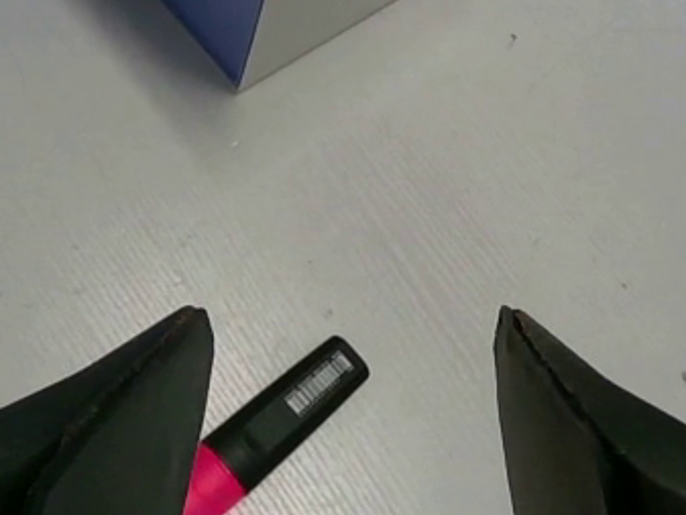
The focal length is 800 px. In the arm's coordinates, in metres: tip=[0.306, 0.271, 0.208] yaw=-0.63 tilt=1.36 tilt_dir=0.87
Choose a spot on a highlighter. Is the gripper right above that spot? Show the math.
Highlighter: at (255, 440)
Spot straight below the gripper: (221, 480)
Error right in the picture ≈ 0.012 m
Error up in the picture ≈ 0.016 m
Picture right, in the arm's axes = (cos(yaw), sin(yaw)) = (cos(-0.63), sin(-0.63)) = (0.808, -0.589)
Picture up, in the arm's axes = (-sin(yaw), cos(yaw)) = (0.589, 0.808)
Move = error right × picture right + error up × picture up = 0.012 × (0.808, -0.589) + 0.016 × (0.589, 0.808) = (0.019, 0.006) m
New position = tip + move = (0.306, 0.271) + (0.019, 0.006) = (0.325, 0.277) m
Length of the move = √(0.019² + 0.006²) = 0.01992 m
Lined up (within 0.02 m)? 0.01992 < 0.02, so yes
